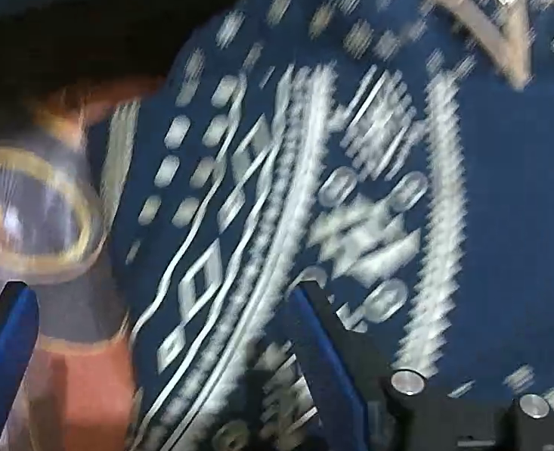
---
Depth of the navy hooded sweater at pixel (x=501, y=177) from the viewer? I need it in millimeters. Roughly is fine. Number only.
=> 201
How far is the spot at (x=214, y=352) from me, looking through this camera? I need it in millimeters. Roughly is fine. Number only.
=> 161
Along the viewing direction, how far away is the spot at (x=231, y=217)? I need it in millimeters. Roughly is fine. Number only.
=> 187
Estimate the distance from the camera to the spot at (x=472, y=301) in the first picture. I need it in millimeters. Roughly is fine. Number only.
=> 168
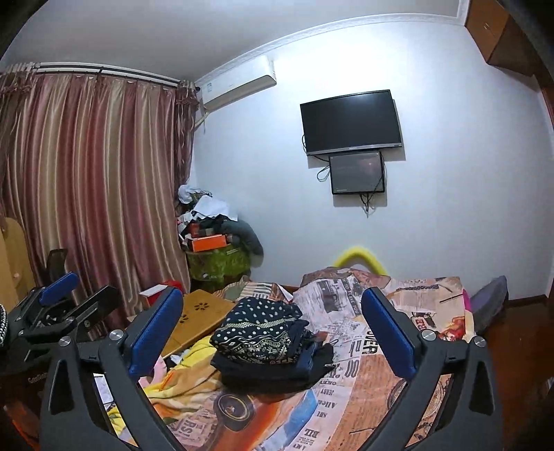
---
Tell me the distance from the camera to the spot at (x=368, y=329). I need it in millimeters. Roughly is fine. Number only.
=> 568
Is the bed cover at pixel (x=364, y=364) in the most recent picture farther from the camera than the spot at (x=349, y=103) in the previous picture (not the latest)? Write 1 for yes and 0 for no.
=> 1
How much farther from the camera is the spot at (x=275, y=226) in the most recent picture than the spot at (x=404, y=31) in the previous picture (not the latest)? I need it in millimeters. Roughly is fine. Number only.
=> 1652
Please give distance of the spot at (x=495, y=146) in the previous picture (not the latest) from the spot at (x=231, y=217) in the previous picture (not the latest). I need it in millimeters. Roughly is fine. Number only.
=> 135
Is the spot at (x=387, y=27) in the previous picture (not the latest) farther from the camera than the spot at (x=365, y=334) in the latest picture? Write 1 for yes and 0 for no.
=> 0
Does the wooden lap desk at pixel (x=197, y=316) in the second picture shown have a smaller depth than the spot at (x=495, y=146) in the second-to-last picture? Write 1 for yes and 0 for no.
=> 0
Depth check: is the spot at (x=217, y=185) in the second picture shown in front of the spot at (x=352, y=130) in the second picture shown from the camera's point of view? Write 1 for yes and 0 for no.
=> 0
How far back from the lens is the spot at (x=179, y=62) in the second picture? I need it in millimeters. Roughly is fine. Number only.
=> 1524
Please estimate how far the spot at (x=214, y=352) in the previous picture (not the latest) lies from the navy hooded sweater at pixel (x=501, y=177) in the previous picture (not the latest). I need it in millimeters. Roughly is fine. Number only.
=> 149
